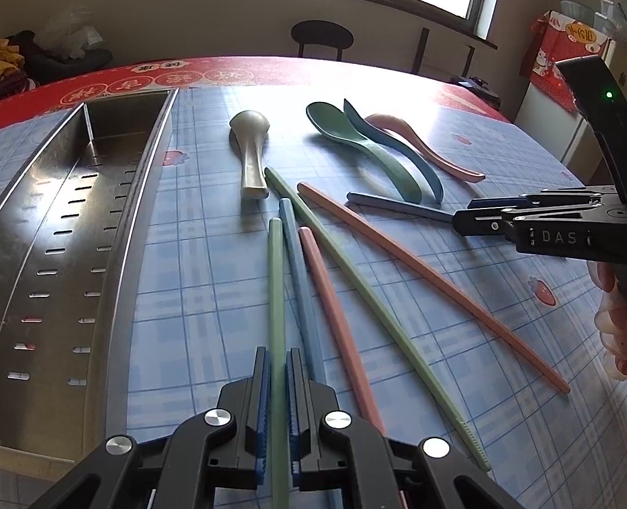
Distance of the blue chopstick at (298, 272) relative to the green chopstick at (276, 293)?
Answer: 0.6 inches.
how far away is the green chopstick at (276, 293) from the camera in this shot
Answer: 6.0 inches.
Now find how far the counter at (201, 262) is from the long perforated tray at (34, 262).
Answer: 4.1 inches.
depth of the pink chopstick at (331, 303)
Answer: 5.9 inches.
